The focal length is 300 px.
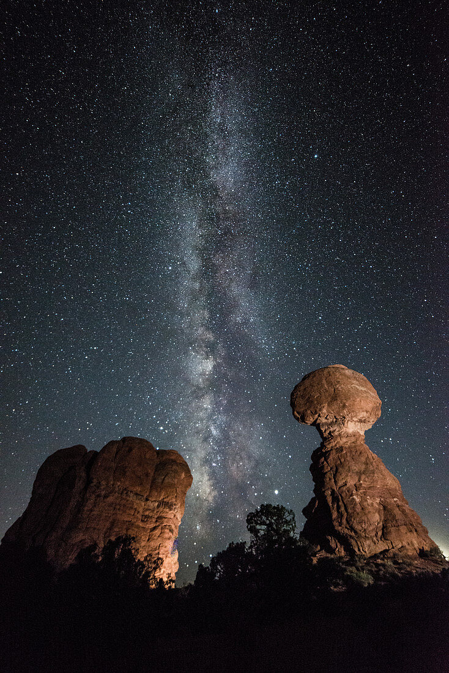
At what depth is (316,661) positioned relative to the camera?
28.0 feet

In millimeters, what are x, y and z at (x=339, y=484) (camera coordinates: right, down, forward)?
(7112, 9198, 18594)

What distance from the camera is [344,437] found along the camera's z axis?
20.6 metres

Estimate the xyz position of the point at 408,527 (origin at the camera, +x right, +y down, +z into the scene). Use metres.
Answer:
(9.74, 10.13, 15.89)

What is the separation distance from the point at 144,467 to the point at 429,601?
1665cm

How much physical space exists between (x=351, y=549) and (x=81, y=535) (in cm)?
1481

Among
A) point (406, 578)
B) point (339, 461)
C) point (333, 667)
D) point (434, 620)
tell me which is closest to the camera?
point (333, 667)

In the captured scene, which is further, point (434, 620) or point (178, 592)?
point (178, 592)

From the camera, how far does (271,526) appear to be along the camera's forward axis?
1861 centimetres

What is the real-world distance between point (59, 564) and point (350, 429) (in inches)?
744

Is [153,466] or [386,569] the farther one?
[153,466]

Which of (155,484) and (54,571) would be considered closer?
(54,571)

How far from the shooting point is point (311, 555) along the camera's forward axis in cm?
1639

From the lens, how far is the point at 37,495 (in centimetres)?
1952

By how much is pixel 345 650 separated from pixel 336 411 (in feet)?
44.2

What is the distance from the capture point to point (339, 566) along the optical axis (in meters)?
14.4

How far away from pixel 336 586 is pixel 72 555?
13.3 metres

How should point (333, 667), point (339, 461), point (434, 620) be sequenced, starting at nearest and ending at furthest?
point (333, 667) → point (434, 620) → point (339, 461)

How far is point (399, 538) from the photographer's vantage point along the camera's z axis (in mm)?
15383

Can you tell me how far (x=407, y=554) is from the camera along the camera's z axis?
48.0 ft

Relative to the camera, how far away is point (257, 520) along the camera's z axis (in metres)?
19.0

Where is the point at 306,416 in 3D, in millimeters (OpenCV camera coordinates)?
(6004, 5914, 22047)

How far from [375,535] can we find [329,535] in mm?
2719
